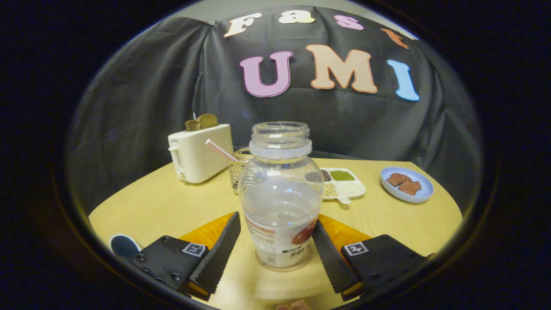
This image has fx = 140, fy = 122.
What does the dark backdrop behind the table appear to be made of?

The dark backdrop appears to be made of fabric.

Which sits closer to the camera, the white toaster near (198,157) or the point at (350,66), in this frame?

the white toaster near (198,157)

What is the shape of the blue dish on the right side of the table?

The blue dish is round.

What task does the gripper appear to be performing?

Grasping a clear bottle

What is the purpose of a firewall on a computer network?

A firewall monitors network traffic and blocks connections that its rules do not permit.

